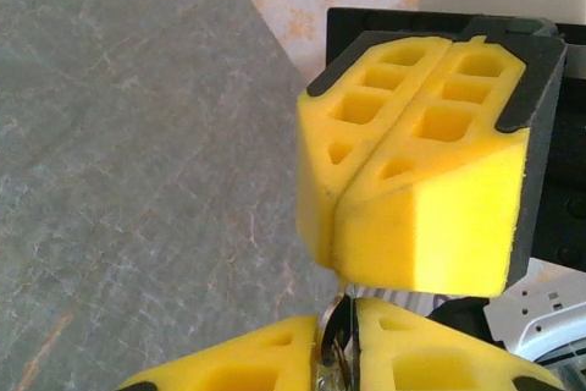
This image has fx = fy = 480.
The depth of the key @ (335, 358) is 85 millimeters.
